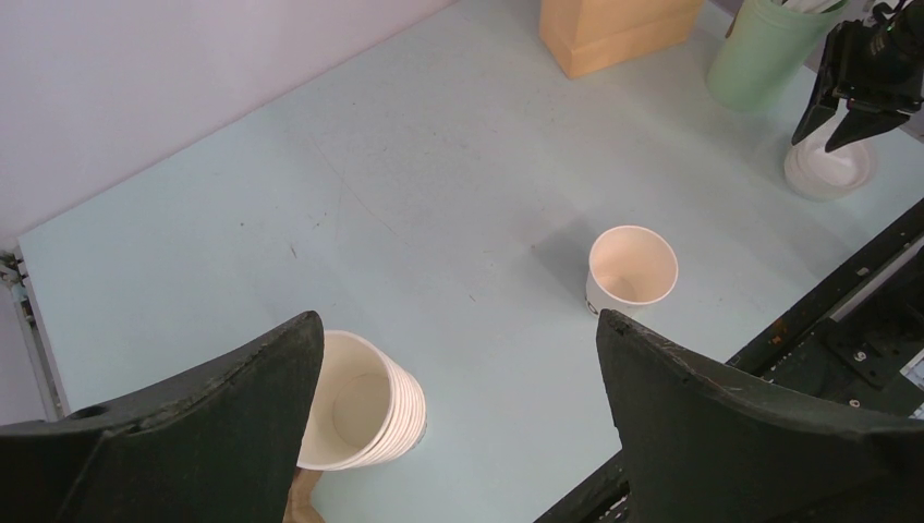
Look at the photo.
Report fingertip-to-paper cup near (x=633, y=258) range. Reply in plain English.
Straight-line range from the fingertips to the paper cup near (x=633, y=258): 42 cm.
